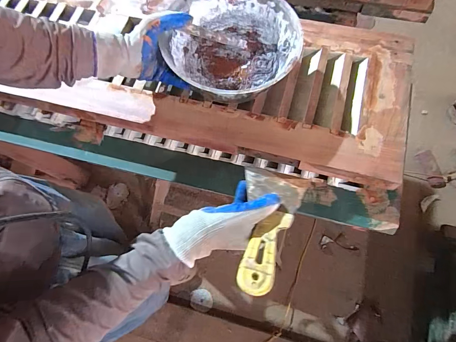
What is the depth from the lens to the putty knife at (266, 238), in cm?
37.5
